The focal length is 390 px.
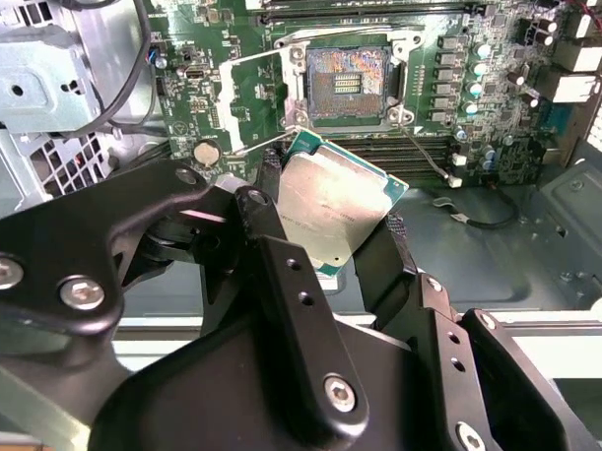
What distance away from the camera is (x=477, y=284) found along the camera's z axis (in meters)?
0.25

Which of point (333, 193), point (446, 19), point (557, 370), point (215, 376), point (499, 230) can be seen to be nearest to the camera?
point (215, 376)

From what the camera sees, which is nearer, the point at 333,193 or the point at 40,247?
the point at 40,247

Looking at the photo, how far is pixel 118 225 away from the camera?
0.08 m

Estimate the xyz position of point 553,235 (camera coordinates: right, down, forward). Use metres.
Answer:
(0.170, 0.007, 0.261)

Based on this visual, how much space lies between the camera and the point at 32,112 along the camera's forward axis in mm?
219

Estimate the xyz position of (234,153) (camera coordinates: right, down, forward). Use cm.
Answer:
(-5.5, -5.9, 31.9)

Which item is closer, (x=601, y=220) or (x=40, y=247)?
(x=40, y=247)

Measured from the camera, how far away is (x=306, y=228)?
15.0 cm

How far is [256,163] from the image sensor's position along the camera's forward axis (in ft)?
1.07

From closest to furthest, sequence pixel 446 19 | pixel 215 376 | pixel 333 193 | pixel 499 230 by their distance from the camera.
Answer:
pixel 215 376 < pixel 333 193 < pixel 446 19 < pixel 499 230

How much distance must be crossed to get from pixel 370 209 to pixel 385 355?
0.07 m

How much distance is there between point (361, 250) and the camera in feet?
0.51

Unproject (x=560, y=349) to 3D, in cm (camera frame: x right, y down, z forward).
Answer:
(14.8, 7.1, 22.1)

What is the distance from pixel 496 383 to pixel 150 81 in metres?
0.30

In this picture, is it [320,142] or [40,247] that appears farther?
[320,142]

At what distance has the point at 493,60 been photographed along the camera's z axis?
27.4cm

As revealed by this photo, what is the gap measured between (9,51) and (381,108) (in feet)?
0.76

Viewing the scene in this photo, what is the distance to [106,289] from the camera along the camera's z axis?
0.07 m

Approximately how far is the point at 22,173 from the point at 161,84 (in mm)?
111

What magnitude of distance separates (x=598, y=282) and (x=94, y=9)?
0.37 metres

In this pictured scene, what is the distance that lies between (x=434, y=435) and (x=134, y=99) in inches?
12.65

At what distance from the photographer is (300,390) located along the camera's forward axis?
62 millimetres
